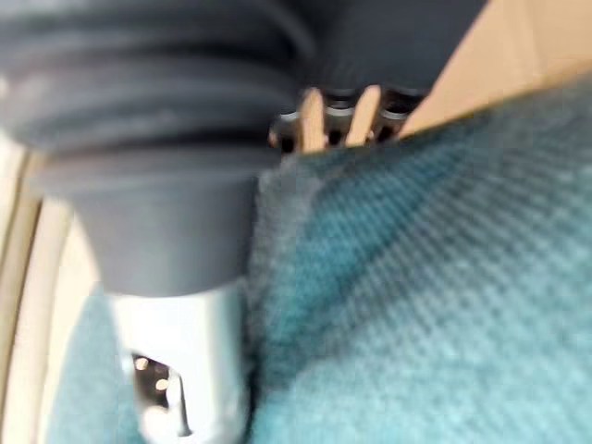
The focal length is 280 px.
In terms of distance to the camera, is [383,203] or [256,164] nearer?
[256,164]

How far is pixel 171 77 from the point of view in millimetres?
46

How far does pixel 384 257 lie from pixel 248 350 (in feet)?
0.152

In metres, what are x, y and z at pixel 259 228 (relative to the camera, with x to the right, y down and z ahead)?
(-0.009, -0.001, 0.090)

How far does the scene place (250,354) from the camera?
0.263 ft

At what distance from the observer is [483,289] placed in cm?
6.1

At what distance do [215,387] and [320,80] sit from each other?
0.286 feet

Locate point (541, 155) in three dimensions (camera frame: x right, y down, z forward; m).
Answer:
(0.057, -0.017, 0.061)

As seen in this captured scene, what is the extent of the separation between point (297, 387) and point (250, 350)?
1.6 centimetres

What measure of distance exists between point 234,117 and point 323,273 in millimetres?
48

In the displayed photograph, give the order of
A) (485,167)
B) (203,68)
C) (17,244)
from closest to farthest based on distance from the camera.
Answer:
(203,68) < (485,167) < (17,244)

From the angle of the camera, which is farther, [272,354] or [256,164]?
[272,354]

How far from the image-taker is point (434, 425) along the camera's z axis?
5.7cm

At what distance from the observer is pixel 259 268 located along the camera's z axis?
88 millimetres

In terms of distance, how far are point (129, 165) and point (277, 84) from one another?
33mm

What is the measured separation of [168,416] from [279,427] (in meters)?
0.030

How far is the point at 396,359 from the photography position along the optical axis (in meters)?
0.065

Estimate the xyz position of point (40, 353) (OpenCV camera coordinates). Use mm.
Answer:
(-275, 134, 303)

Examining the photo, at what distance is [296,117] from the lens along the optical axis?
4.68 inches

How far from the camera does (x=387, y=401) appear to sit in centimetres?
6.5

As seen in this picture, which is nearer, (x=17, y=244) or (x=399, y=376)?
(x=399, y=376)

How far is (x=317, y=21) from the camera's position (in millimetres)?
64

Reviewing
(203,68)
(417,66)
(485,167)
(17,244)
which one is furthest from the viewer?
(17,244)
